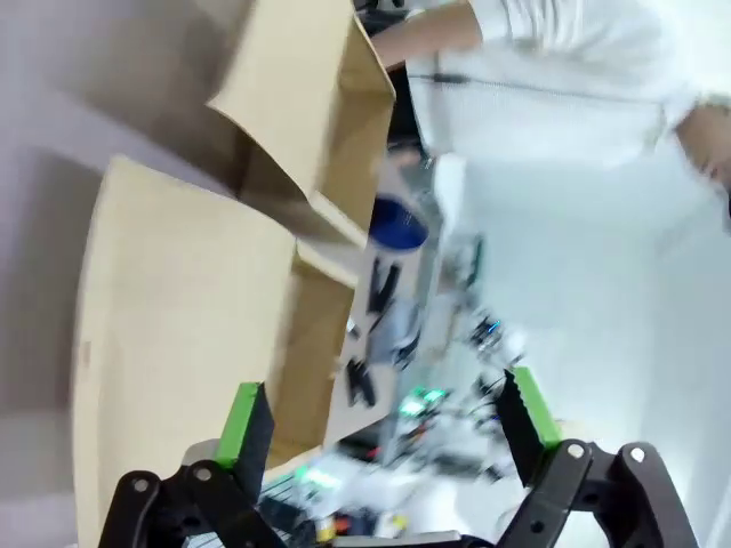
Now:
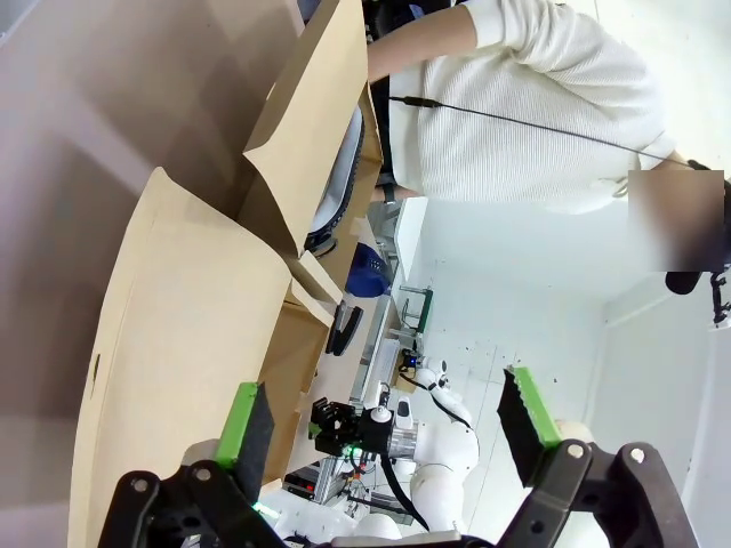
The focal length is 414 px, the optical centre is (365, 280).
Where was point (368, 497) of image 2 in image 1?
[435, 455]
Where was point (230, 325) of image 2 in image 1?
[230, 300]
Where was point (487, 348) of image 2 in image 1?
[543, 293]
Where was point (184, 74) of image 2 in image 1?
[153, 62]
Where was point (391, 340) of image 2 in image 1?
[442, 295]
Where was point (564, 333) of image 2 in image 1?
[619, 271]
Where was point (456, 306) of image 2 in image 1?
[508, 253]
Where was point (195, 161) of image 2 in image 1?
[183, 143]
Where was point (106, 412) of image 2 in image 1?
[102, 399]
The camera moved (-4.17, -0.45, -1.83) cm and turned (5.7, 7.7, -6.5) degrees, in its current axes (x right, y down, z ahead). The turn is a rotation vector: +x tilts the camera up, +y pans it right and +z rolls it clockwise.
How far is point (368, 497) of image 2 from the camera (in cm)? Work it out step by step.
In image 1: (435, 455)
Lens distortion: too large to triangulate
Depth by eye ≈ 244.7 cm
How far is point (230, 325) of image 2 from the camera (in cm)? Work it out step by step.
In image 1: (230, 300)
Lens distortion: small
Corrected for the turn = (230, 300) rotated by (-5.7, -7.7, 6.5) degrees = (160, 324)
Parallax in x = 160 - 230 = -70 px
Pixels from centre = 160 - 365 = -205 px
Depth = (focal length * move right - pixels from centre * move ahead) / parallax = (414 * (-4.17) - (-205) * (-1.83)) / (-70) = (-1726.38 - 375.15) / (-70) = -2101.53 / (-70) = 30.0 cm
